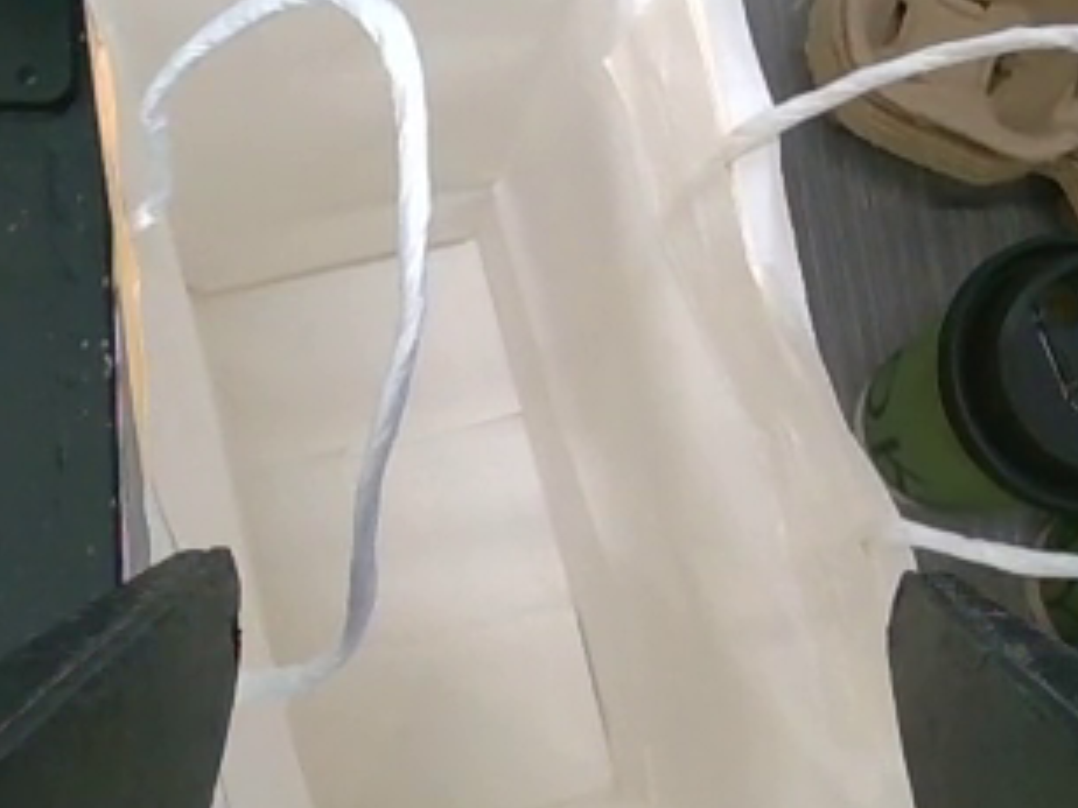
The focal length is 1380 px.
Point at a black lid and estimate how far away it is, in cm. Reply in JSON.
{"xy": [1072, 362], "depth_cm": 41.8}
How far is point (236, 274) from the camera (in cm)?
48.2
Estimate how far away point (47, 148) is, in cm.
48.1
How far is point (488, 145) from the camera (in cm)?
40.0
